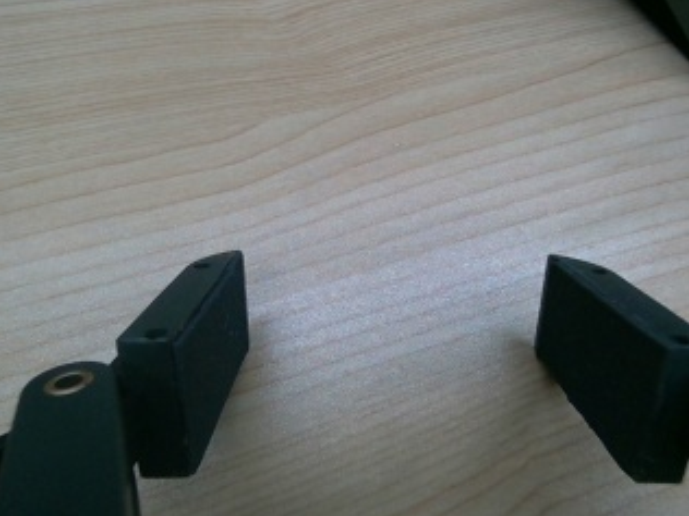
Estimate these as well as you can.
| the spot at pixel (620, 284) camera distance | 3.0 in |
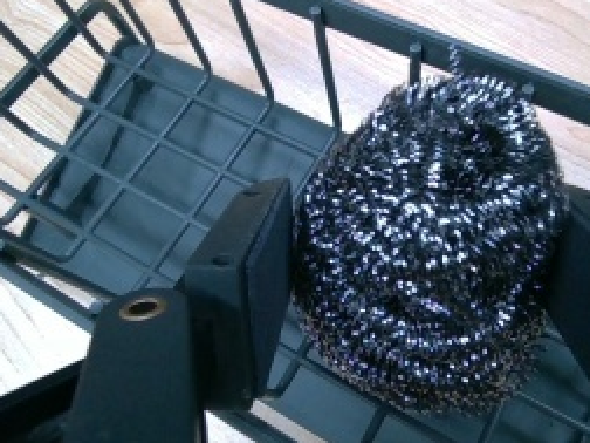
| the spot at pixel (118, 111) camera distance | 7.9 in |
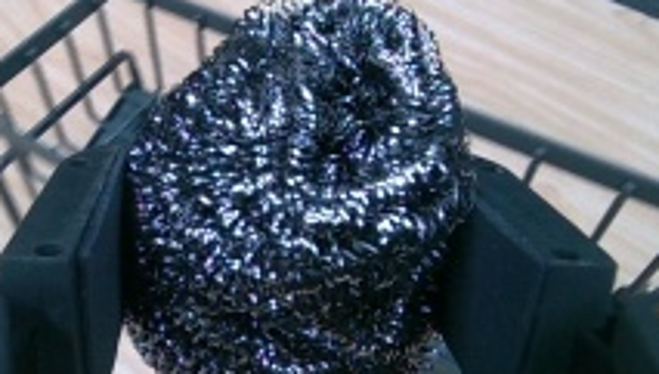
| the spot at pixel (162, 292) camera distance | 3.5 in |
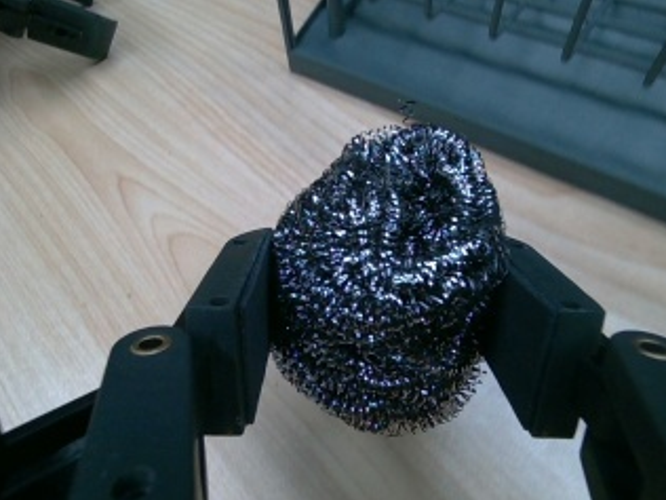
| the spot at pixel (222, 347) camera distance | 2.9 in |
